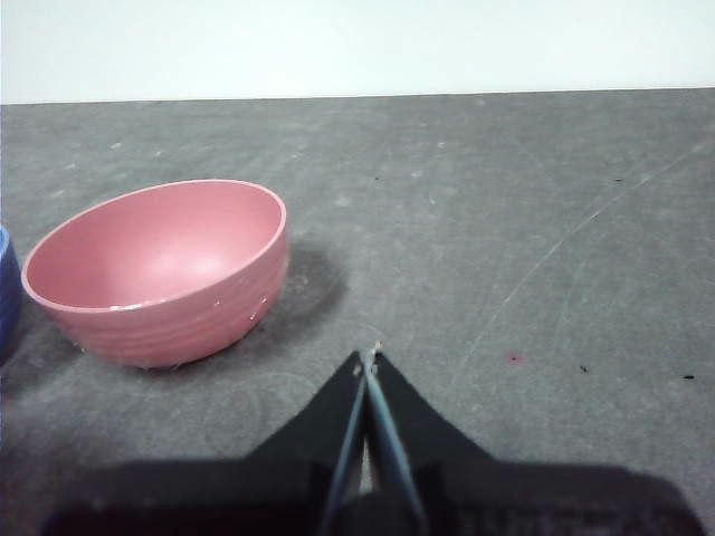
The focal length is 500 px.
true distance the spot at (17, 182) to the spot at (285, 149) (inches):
12
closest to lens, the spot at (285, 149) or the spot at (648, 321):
spot at (648, 321)
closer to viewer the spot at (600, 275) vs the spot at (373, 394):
spot at (373, 394)
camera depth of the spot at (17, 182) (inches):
23
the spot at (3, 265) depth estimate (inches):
12
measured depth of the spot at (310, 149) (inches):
24
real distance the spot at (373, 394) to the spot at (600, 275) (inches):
11
